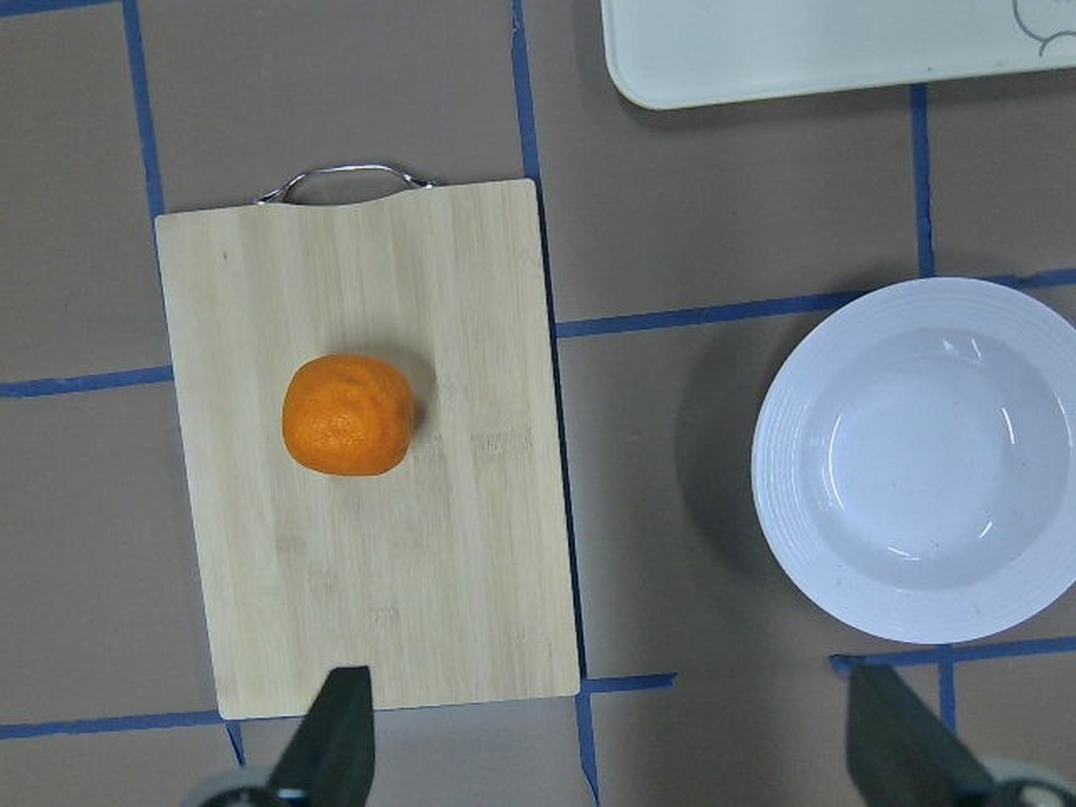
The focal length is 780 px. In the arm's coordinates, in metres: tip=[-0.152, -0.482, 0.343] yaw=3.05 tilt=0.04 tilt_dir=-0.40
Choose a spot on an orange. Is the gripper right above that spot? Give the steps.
Orange: pixel (348, 404)
Spot straight below the gripper: (582, 445)
Offset right in the image ≈ -0.131 m
Offset up in the image ≈ 0.034 m
Image right, in the arm's axes = (cos(yaw), sin(yaw)) = (cos(3.05), sin(3.05)) = (-0.996, 0.091)
Image up, in the arm's axes = (-sin(yaw), cos(yaw)) = (-0.091, -0.996)
Move = offset right · image right + offset up · image up = -0.131 · (-0.996, 0.091) + 0.034 · (-0.091, -0.996) = (0.127, -0.046) m
New position = tip + move = (-0.152, -0.482) + (0.127, -0.046) = (-0.025, -0.528) m
Length of the move = √(0.127² + (-0.046)²) = 0.135 m
Lined up (within 0.02 m)? 0.135 ≥ 0.02, so no
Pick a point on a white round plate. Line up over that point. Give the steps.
White round plate: pixel (913, 458)
Spot straight below the gripper: (582, 445)
Offset right in the image ≈ 0.211 m
Offset up in the image ≈ -0.009 m
Image right, in the arm's axes = (cos(yaw), sin(yaw)) = (cos(3.05), sin(3.05)) = (-0.996, 0.091)
Image up, in the arm's axes = (-sin(yaw), cos(yaw)) = (-0.091, -0.996)
Move = offset right · image right + offset up · image up = 0.211 · (-0.996, 0.091) + (-0.009) · (-0.091, -0.996) = (-0.209, 0.028) m
New position = tip + move = (-0.152, -0.482) + (-0.209, 0.028) = (-0.361, -0.454) m
Length of the move = √((-0.209)² + 0.028²) = 0.211 m
Lined up before the move (within 0.02 m)? 0.211 ≥ 0.02, so no
